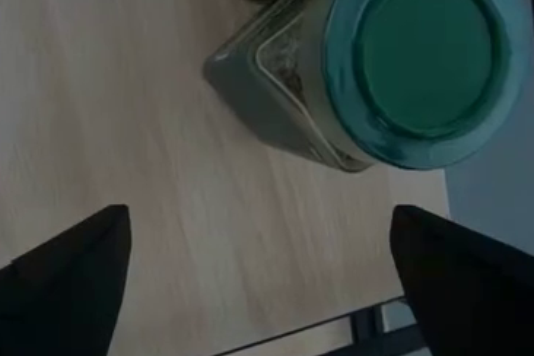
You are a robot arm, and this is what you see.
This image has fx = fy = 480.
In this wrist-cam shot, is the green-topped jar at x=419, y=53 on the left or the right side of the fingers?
Right.

